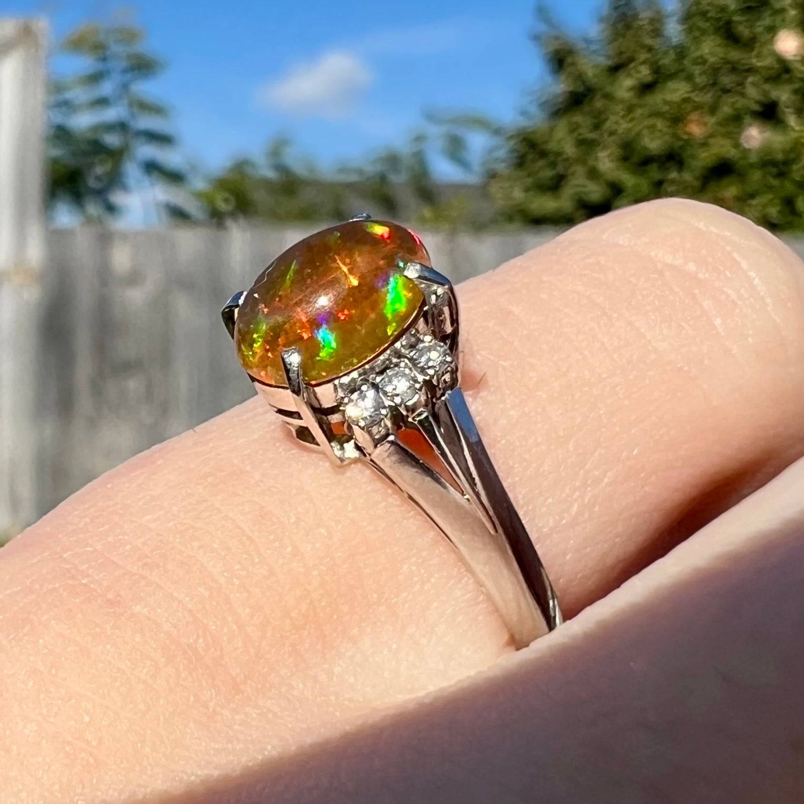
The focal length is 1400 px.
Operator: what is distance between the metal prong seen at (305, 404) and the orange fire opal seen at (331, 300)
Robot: 0.5 centimetres
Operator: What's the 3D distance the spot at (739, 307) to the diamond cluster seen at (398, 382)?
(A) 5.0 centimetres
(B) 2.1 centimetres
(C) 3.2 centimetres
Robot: (B) 2.1 centimetres
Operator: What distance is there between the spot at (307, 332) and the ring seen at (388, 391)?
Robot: 0.5 centimetres
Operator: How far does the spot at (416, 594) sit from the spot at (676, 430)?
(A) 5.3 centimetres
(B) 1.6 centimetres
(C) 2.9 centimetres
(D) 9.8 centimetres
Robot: (B) 1.6 centimetres
